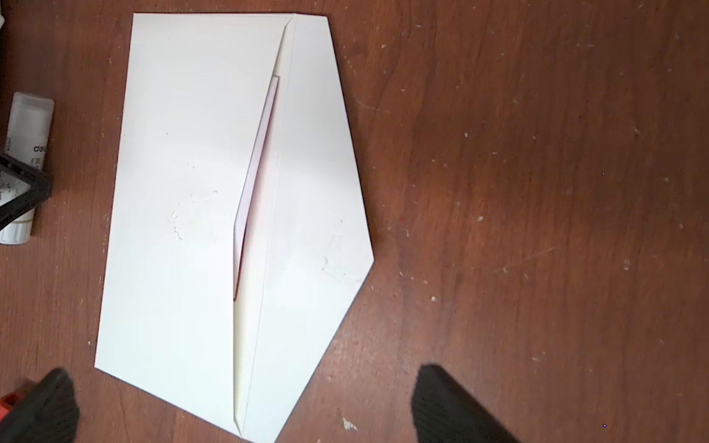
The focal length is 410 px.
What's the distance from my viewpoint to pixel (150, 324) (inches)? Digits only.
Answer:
9.6
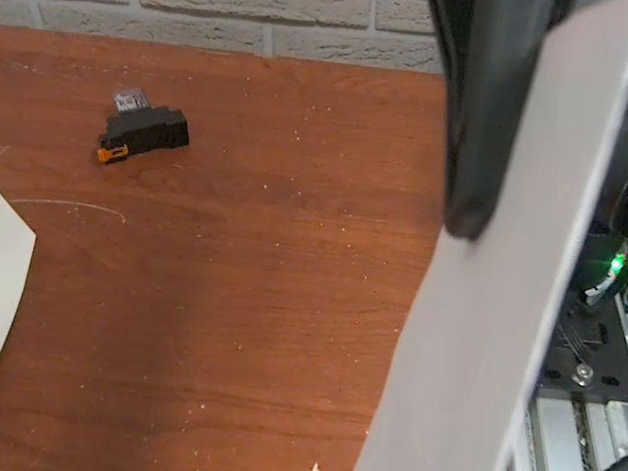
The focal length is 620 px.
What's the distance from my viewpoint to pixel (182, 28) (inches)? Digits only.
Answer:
28.0
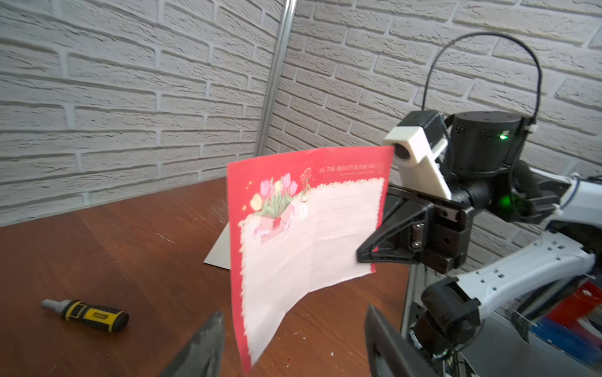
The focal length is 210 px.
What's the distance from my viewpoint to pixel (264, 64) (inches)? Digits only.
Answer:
31.1
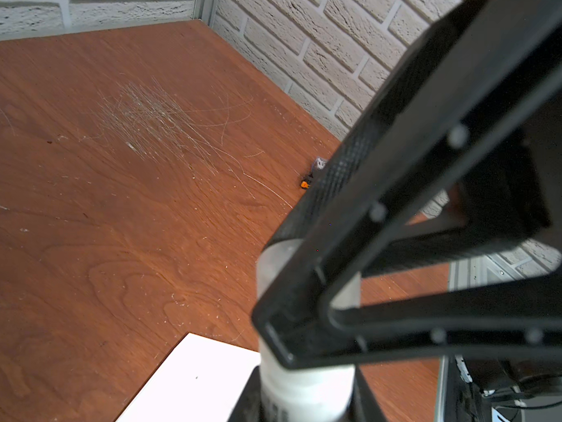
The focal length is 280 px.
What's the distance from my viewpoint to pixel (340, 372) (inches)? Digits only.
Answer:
2.6
